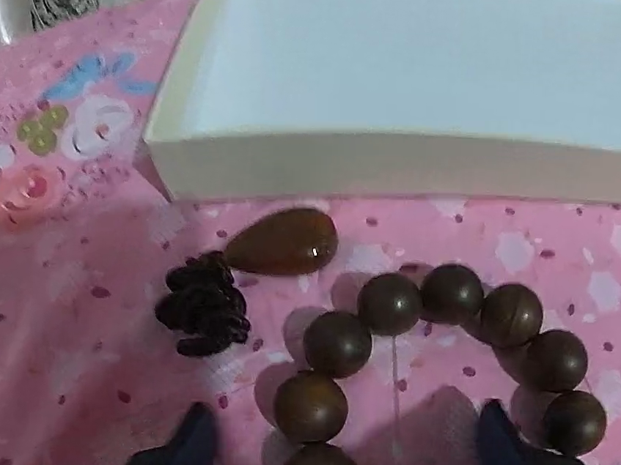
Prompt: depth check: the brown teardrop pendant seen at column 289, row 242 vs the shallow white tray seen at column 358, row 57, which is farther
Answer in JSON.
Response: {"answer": "shallow white tray"}

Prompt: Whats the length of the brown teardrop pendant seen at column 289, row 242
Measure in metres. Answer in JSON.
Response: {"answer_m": 0.035}

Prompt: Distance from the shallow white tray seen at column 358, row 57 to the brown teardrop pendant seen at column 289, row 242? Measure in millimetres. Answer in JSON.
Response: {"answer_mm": 118}

